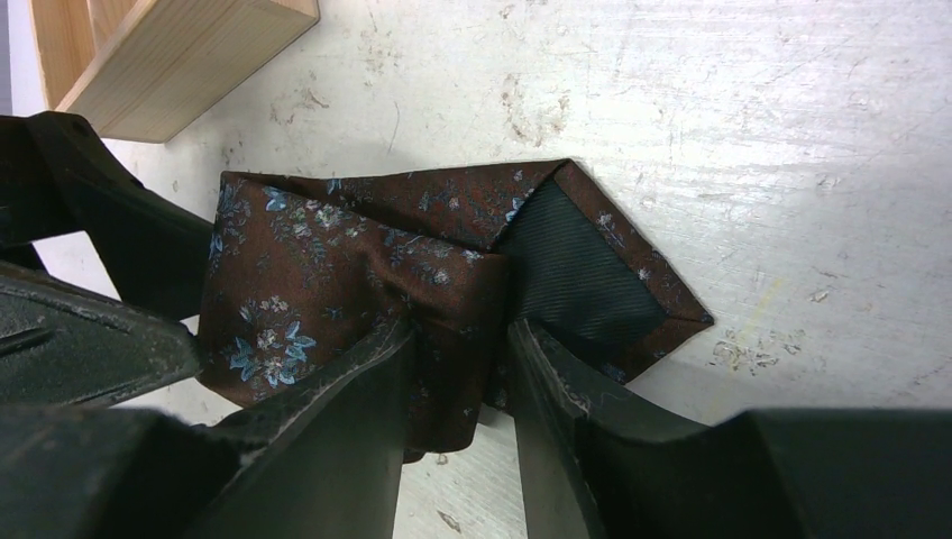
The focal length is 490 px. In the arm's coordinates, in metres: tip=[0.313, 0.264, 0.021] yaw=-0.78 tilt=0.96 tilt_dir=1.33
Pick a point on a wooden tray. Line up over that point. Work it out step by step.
Wooden tray: pixel (144, 58)
Where the gripper would land: (462, 328)
Error right in the image ≈ -0.144 m
Error up in the image ≈ 0.100 m
Image right, in the arm's axes = (cos(yaw), sin(yaw)) = (cos(-0.78), sin(-0.78)) = (0.711, -0.703)
Image up, in the arm's axes = (-sin(yaw), cos(yaw)) = (0.703, 0.711)
Move = error right * image right + error up * image up = -0.144 * (0.711, -0.703) + 0.100 * (0.703, 0.711) = (-0.032, 0.172) m
Goal = tip + move = (0.313, 0.264) + (-0.032, 0.172) = (0.281, 0.436) m
Length of the move = sqrt((-0.032)^2 + 0.172^2) = 0.175 m
Already lined up (within 0.02 m)? 0.175 >= 0.02, so no
